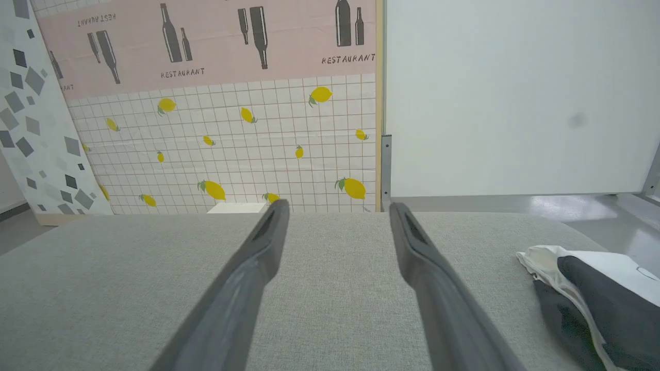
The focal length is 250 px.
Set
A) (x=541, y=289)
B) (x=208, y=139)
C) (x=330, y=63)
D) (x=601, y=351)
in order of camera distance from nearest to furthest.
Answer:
(x=601, y=351) → (x=541, y=289) → (x=330, y=63) → (x=208, y=139)

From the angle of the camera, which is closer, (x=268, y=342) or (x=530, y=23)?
(x=268, y=342)

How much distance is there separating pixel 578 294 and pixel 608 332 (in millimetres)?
44

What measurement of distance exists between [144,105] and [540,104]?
5.068ft

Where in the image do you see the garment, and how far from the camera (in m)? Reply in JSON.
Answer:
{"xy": [598, 299], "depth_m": 0.218}

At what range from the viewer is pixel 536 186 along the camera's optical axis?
108.4cm

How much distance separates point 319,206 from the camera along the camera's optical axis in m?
1.05

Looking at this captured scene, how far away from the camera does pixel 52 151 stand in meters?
1.11

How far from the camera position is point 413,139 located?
3.508 feet

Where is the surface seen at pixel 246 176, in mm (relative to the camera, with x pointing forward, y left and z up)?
(1045, 346, 34)

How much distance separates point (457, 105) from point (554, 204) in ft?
2.12

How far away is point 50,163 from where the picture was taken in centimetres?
113.9

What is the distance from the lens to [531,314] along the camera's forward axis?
252 mm

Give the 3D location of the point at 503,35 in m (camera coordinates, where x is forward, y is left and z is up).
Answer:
(0.884, -0.620, 0.539)

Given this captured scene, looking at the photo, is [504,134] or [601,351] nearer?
[601,351]

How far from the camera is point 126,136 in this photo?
103.8cm

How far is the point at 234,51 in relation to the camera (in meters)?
0.86

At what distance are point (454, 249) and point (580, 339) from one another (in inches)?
6.32
